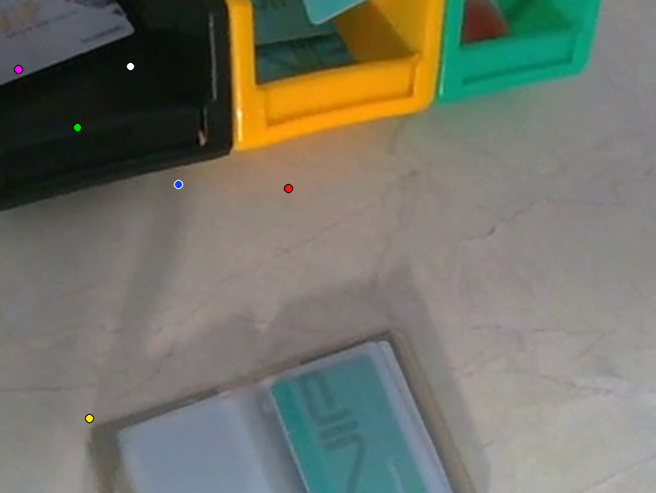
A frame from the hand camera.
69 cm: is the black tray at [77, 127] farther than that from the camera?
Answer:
nope
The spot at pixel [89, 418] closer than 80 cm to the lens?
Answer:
yep
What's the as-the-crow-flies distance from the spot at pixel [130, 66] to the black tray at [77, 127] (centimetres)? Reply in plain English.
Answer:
The estimated distance from the black tray at [77, 127] to the spot at pixel [130, 66] is 8.0 cm.
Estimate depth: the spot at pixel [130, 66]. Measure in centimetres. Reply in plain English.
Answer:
The z-distance from the camera to the spot at pixel [130, 66] is 37.9 cm.
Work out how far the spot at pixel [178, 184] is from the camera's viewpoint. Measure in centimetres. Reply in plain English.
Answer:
The depth of the spot at pixel [178, 184] is 37.4 cm.
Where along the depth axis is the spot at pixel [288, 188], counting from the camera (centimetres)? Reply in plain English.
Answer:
The spot at pixel [288, 188] has a depth from the camera of 39.8 cm.
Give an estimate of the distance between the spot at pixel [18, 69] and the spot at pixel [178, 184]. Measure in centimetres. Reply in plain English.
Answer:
The spot at pixel [178, 184] lies at a distance from the spot at pixel [18, 69] of about 9.0 cm.
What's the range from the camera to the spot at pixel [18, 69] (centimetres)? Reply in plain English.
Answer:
The spot at pixel [18, 69] has a depth from the camera of 34.9 cm.
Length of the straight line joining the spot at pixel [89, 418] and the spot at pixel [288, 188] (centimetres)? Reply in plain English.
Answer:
Taking depth into account, the spot at pixel [89, 418] and the spot at pixel [288, 188] are 15.4 cm apart.
